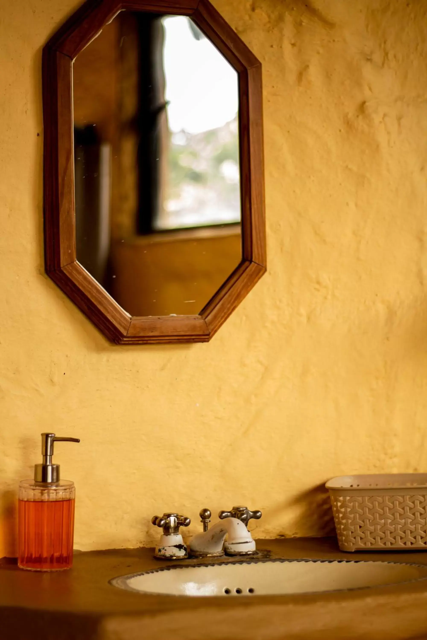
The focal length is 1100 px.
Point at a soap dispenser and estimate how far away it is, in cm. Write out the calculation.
Position in the image: (46, 515)
Edge pixels: (43, 570), (50, 433)
Apparent size = √((50 - 43)² + (570 - 433)²) = 137 px
Physical size ≈ 18.4 cm
Distance = focal length · physical size / apparent size = 1100 · 18.4 / 137 = 147.7 cm
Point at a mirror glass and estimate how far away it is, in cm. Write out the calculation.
Position in the image: (157, 164)
Edge pixels: (150, 13), (165, 313)
Apparent size = √((165 - 150)² + (313 - 13)²) = 300 px
Physical size ≈ 44.4 cm
Distance = focal length · physical size / apparent size = 1100 · 44.4 / 300 = 162.8 cm
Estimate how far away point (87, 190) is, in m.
1.590
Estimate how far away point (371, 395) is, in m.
1.695
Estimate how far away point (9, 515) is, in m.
1.532
